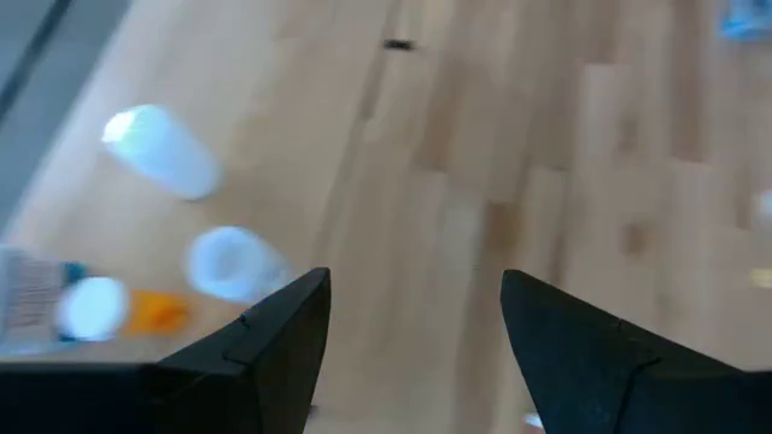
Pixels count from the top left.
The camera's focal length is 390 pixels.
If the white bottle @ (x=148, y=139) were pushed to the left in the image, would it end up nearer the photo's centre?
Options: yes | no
no
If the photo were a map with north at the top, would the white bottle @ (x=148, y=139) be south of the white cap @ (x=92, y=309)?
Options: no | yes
no
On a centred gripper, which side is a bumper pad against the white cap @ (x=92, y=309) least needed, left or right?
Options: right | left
right
